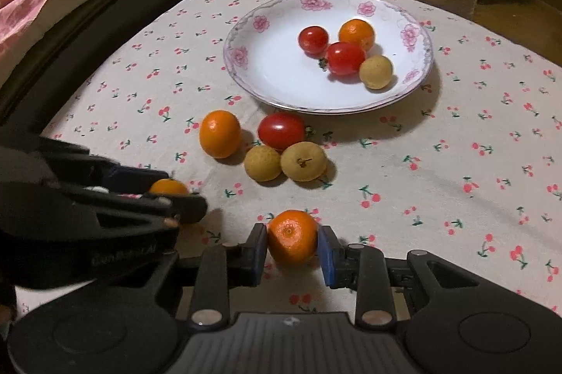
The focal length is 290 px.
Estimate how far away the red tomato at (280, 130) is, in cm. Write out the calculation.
Physical span ≈ 3.4 cm
Edges: (260, 140), (302, 120)
Span in pixels = √((302 − 260)² + (140 − 120)²) = 47 px
Distance = focal length × physical span ÷ span in pixels = 290 × 3.4 ÷ 47 = 21.0 cm
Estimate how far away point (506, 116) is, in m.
0.210
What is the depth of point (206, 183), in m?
0.215
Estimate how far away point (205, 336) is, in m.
0.050
